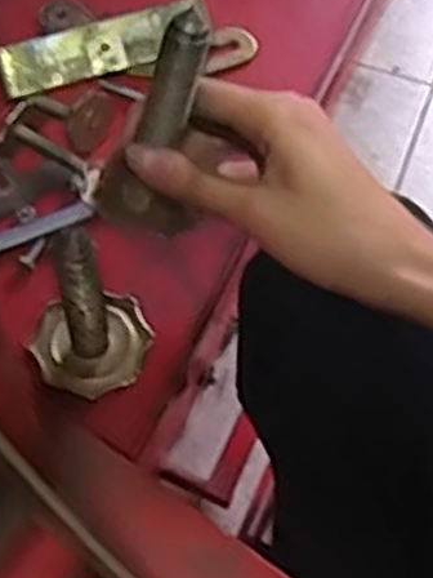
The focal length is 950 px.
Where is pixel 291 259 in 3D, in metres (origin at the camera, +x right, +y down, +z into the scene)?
(0.030, -0.012, 0.390)

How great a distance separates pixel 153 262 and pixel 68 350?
64 mm

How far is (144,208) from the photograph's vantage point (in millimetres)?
416

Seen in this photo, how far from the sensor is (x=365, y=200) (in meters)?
0.39

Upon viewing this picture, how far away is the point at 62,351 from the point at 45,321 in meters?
0.02

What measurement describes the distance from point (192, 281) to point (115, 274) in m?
0.04

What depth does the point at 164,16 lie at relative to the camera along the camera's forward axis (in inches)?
21.21

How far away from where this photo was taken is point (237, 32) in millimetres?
564

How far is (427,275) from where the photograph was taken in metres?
0.38

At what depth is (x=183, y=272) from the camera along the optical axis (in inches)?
18.95

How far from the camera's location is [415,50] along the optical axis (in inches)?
47.68

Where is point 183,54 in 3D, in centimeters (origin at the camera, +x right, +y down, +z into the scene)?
(-1.3, -9.3, 37.1)

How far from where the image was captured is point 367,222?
0.38 m

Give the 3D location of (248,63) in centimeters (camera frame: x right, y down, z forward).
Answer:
(1.9, -13.3, 55.5)

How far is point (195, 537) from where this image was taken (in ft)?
1.26
